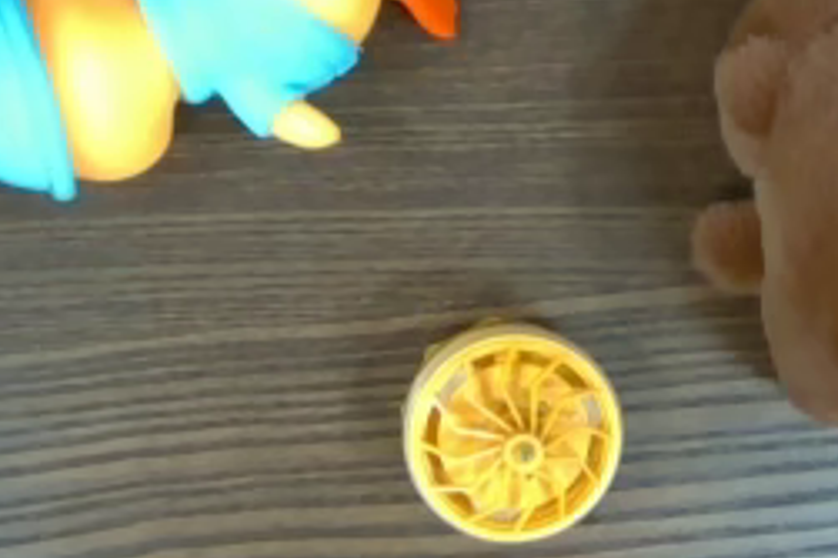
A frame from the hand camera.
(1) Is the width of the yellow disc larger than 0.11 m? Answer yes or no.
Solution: No
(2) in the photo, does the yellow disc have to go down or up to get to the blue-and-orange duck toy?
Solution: up
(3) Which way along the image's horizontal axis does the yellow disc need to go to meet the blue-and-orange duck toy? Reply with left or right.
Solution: left
